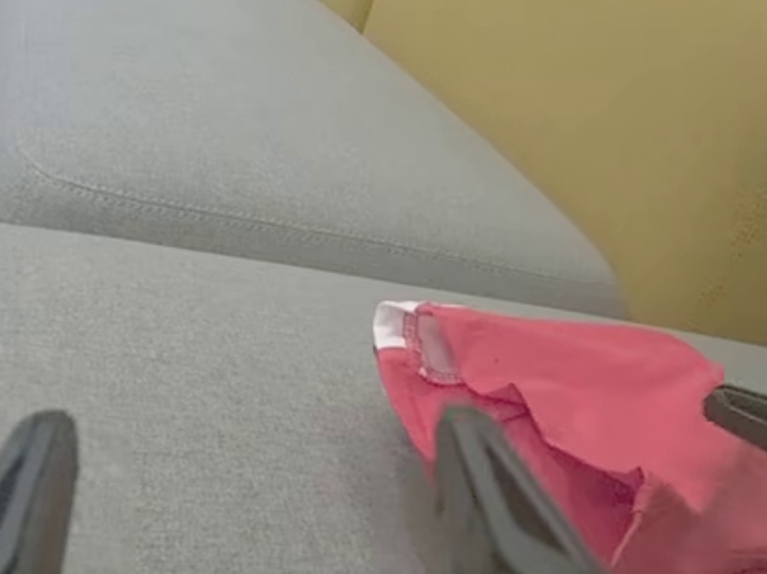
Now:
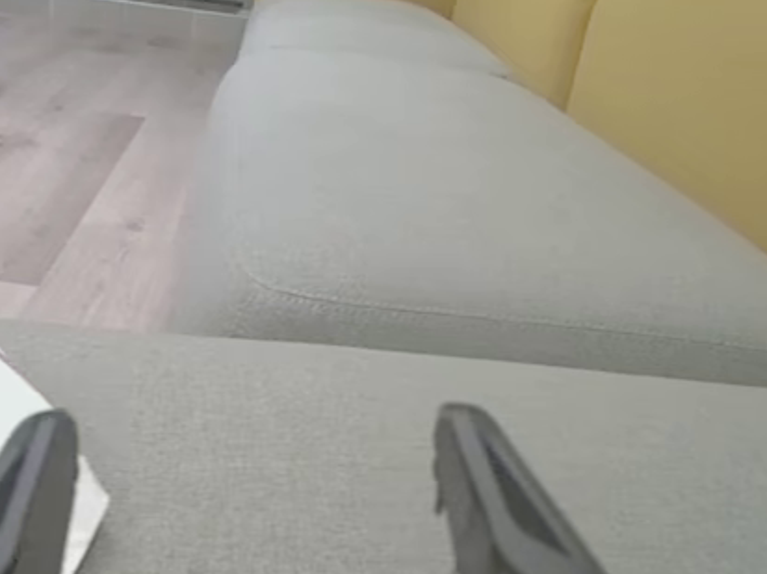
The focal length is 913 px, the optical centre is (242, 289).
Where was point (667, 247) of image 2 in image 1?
[444, 166]
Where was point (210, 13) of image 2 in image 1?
out of view
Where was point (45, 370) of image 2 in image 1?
out of view
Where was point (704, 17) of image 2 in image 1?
out of view
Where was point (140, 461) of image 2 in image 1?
out of view
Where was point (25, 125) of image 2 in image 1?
out of view
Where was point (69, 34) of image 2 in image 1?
out of view
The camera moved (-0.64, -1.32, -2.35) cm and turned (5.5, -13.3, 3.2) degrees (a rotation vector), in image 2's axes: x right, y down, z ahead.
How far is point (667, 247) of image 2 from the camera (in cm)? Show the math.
In image 1: (444, 166)
Lens distortion: small
Corrected for the turn = (444, 166) rotated by (-5.5, 13.3, -3.2) degrees = (674, 230)
Parallax in y = 230 - 247 = -17 px
Pixels from centre = 230 - 289 = -59 px
Depth = (focal length * move down - pixels from centre * move ahead) / parallax = (913 * (-1.32) - (-59) * (-2.35)) / (-17) = (-1205.16 - 138.65) / (-17) = -1343.81 / (-17) = 79.0 cm
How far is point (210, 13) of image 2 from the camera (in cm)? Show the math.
In image 1: out of view, so can't triangulate
Depth ~ 357.8 cm
